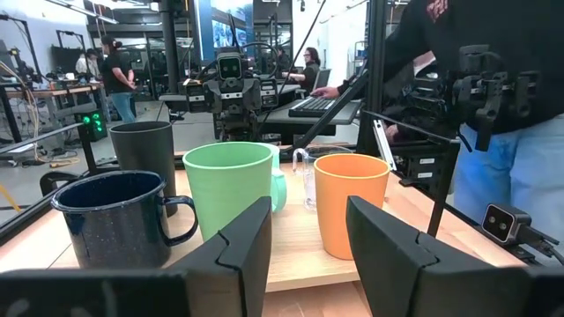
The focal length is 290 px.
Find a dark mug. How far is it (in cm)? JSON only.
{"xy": [132, 207], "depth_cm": 25.7}
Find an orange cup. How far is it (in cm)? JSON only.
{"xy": [345, 180], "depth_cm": 26.6}
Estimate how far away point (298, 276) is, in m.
0.284
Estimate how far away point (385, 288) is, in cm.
7.5
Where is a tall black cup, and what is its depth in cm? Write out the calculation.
Location: (142, 139)
Opposite edges: (118, 160), (172, 157)
Size in the image = √((172 − 118)² + (160 − 157)²) = 54 px
Real size ≈ 6.7 cm
Depth = focal length × real size / size in the image = 290 × 6.7 / 54 = 36.0 cm
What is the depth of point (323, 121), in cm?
76.2
